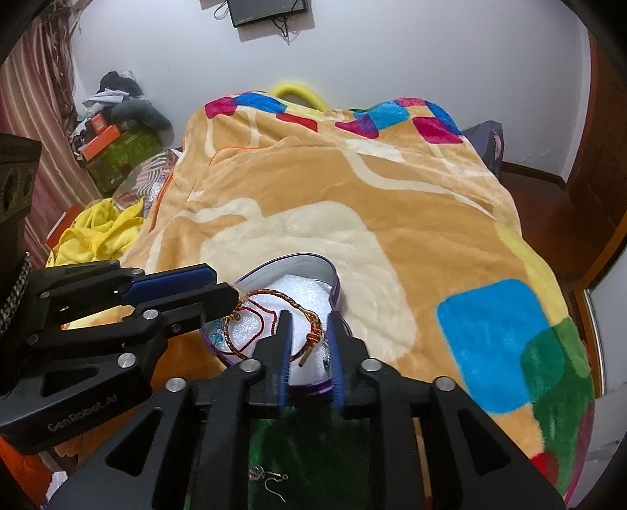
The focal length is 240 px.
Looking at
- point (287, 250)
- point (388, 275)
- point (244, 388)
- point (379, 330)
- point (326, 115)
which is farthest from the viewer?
point (326, 115)

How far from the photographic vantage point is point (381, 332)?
6.00 inches

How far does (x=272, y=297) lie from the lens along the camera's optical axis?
0.165 metres

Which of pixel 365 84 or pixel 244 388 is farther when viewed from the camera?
pixel 365 84

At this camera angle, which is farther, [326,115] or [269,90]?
[269,90]

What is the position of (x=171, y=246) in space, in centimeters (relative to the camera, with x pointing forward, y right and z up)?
(24.0, -14.9, 1.5)

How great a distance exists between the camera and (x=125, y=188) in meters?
0.904

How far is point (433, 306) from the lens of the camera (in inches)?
6.08

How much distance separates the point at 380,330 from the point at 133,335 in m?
0.143

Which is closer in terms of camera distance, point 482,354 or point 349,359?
point 349,359

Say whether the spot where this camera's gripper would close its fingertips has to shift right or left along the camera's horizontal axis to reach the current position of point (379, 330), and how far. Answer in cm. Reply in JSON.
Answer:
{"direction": "right", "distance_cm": 4.9}

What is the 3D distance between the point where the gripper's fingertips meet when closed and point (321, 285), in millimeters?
46

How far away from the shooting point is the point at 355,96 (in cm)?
110.7

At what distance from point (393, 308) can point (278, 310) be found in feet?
0.266

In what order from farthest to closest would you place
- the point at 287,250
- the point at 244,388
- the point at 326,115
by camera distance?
1. the point at 326,115
2. the point at 287,250
3. the point at 244,388

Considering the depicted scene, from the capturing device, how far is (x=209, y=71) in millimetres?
1043

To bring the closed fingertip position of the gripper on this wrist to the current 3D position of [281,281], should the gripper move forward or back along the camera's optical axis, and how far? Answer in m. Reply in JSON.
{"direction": "forward", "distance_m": 0.048}

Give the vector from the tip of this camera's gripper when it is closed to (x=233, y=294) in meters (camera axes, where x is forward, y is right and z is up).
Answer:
(-0.009, -0.038, 0.019)

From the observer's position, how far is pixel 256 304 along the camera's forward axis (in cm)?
16.4

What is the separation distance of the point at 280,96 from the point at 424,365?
1.439 meters

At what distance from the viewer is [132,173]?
95.1 cm

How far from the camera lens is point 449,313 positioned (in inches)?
5.81

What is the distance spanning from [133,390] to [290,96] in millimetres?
1447

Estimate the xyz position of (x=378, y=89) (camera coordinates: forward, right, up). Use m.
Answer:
(1.044, 0.401, 0.930)

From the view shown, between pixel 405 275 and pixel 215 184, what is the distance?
267mm

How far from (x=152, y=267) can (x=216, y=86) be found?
1.445 meters

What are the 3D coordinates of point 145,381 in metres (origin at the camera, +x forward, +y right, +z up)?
(0.063, -0.055, -0.042)
